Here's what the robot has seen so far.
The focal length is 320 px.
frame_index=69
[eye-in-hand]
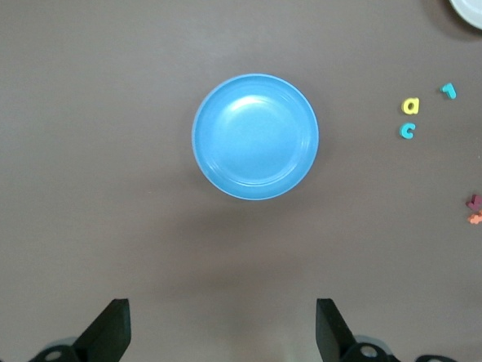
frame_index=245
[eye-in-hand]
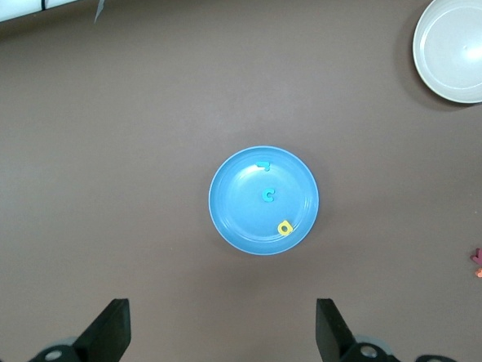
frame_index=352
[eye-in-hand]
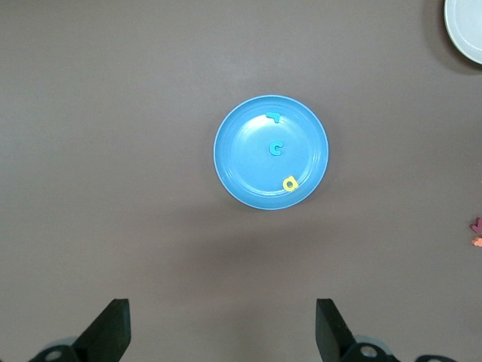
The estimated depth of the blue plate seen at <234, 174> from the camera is 566 mm.
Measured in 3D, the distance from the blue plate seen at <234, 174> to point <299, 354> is 391 mm.
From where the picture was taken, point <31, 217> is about 600 mm away.
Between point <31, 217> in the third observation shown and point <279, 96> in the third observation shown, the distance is 514 mm.
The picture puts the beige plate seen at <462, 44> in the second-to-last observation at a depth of 548 mm.
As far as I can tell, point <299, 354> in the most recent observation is 630 mm from the camera.
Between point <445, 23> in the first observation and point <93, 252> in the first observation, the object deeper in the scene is point <93, 252> in the first observation.
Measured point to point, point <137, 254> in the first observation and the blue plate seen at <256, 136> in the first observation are 297 mm apart.
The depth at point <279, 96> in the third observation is 531 mm.
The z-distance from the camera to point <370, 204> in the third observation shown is 579 mm.
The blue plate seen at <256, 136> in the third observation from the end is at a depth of 513 mm.
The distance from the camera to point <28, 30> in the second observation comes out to 597 mm.
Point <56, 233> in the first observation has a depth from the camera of 550 mm.
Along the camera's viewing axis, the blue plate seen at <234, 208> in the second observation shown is 588 mm out.
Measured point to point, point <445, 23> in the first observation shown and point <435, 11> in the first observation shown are 24 mm apart.
